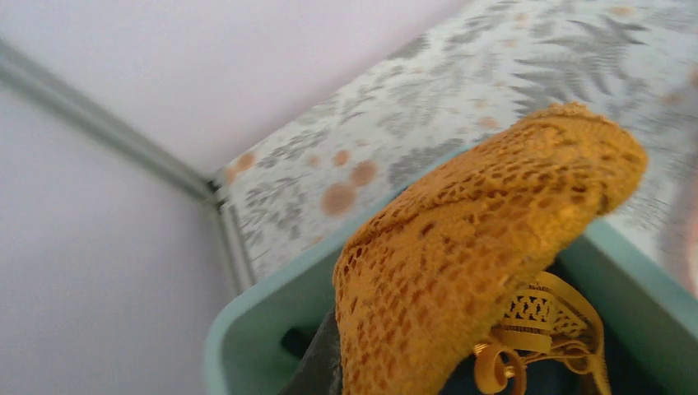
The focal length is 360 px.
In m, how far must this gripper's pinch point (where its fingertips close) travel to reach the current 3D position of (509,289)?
0.051

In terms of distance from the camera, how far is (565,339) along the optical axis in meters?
0.165

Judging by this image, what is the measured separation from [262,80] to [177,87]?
0.096m

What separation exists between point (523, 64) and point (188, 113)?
0.388 m

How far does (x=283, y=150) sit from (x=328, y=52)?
0.134 m

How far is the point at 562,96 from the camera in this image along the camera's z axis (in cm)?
35.1

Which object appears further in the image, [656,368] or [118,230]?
[118,230]

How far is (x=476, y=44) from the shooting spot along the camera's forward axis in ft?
1.378

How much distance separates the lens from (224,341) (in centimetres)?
20.6

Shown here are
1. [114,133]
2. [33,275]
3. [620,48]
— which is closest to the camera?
[33,275]

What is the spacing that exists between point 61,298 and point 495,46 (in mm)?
471

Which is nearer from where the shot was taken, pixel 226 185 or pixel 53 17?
pixel 53 17

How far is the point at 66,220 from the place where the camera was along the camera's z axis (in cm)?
28.4

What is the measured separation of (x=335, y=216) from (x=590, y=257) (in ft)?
0.843

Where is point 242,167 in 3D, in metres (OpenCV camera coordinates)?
(-0.144, -0.039, 0.476)

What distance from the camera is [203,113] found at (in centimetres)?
43.3

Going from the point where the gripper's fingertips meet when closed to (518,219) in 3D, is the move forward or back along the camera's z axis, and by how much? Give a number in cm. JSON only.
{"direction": "back", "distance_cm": 3.9}

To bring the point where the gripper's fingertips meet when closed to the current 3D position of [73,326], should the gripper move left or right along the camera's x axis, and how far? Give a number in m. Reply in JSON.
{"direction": "left", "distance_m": 0.191}

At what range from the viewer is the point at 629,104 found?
12.72 inches

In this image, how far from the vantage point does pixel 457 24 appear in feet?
1.464

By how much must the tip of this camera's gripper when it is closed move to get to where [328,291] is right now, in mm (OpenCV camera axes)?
(-16, 27, 136)

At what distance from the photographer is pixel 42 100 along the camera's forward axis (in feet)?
1.085

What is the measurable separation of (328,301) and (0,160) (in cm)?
26.5

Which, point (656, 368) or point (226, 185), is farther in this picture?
point (226, 185)

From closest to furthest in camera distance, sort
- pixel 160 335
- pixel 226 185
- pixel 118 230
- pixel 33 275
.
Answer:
1. pixel 33 275
2. pixel 160 335
3. pixel 118 230
4. pixel 226 185

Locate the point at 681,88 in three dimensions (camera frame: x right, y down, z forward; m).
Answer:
(0.293, -0.096, 0.313)

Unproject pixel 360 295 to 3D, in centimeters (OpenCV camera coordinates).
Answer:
(0.2, 2.0, 7.2)
